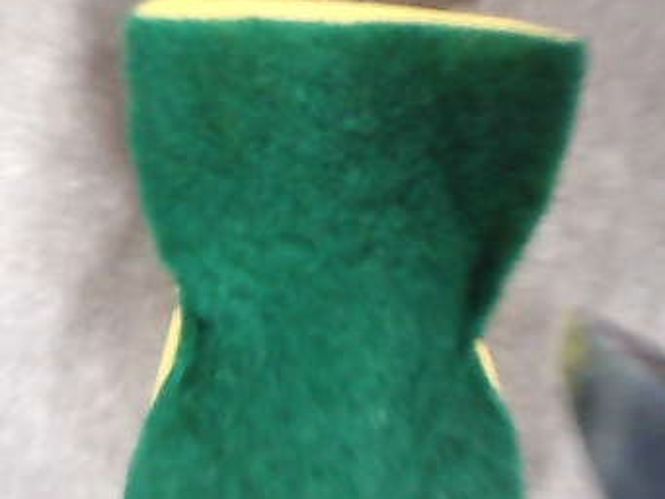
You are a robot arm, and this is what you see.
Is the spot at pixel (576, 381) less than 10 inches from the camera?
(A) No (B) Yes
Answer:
(B)
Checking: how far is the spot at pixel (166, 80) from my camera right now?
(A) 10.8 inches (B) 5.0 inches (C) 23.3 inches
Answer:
(B)
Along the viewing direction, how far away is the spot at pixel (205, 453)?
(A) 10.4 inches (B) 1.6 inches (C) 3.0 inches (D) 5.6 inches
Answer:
(D)
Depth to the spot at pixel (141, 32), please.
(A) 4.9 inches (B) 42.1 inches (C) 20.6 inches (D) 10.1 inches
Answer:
(A)
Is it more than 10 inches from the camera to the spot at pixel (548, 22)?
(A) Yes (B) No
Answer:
(B)
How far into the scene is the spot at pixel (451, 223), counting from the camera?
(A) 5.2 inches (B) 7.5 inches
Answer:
(A)
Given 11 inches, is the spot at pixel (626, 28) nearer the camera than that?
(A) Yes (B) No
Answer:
(A)
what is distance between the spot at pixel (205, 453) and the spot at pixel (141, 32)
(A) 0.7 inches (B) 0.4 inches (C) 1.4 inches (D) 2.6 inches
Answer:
(D)
